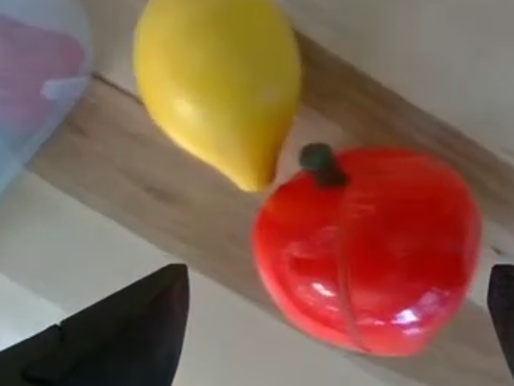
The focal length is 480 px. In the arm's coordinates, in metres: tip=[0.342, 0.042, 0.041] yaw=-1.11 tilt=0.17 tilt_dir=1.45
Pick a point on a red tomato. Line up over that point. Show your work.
Red tomato: at (365, 249)
Going straight down, the gripper lands at: (351, 283)
Error right in the image ≈ 0.003 m
Error up in the image ≈ 0.008 m
Image right, in the arm's axes = (cos(yaw), sin(yaw)) = (cos(-1.11), sin(-1.11)) = (0.445, -0.896)
Image up, in the arm's axes = (-sin(yaw), cos(yaw)) = (0.896, 0.445)
Move = error right * image right + error up * image up = 0.003 * (0.445, -0.896) + 0.008 * (0.896, 0.445) = (0.009, 0.001) m
New position = tip + move = (0.342, 0.042) + (0.009, 0.001) = (0.351, 0.043) m
Distance to move = sqrt(0.009^2 + 0.001^2) = 0.009 m
Lined up to begin with (within 0.02 m)? 0.009 < 0.02, so yes
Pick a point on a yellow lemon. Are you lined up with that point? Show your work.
Yellow lemon: at (219, 67)
Going straight down, the gripper lands at: (351, 283)
Error right in the image ≈ -0.032 m
Error up in the image ≈ 0.050 m
Image right, in the arm's axes = (cos(yaw), sin(yaw)) = (cos(-1.11), sin(-1.11)) = (0.445, -0.896)
Image up, in the arm's axes = (-sin(yaw), cos(yaw)) = (0.896, 0.445)
Move = error right * image right + error up * image up = -0.032 * (0.445, -0.896) + 0.050 * (0.896, 0.445) = (0.031, 0.051) m
New position = tip + move = (0.342, 0.042) + (0.031, 0.051) = (0.373, 0.093) m
Distance to move = sqrt(0.031^2 + 0.051^2) = 0.060 m
Lined up (within 0.02 m)? 0.060 >= 0.02, so no
